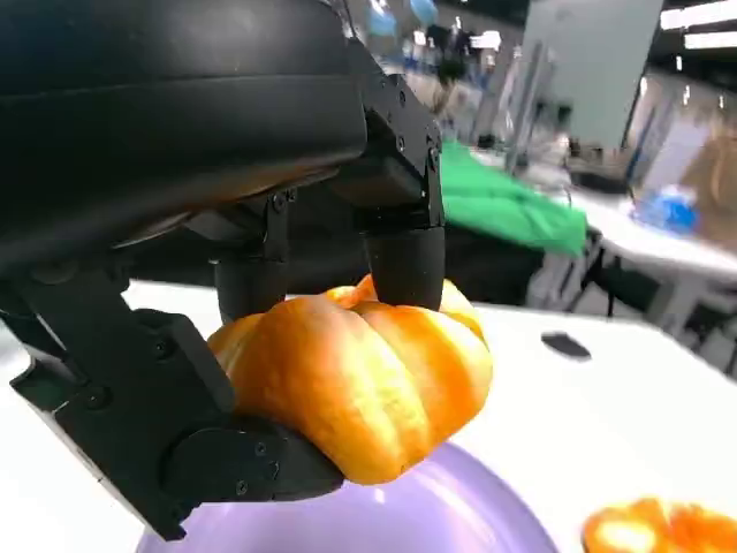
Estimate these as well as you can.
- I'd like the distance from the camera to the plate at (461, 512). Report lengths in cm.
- 25.6 cm
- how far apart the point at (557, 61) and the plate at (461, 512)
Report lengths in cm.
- 117.1 cm
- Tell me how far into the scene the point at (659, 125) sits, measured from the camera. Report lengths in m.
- 4.696 m
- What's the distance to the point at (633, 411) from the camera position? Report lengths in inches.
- 16.0 in
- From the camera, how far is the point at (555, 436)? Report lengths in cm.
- 35.2 cm
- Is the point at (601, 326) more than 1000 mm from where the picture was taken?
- no
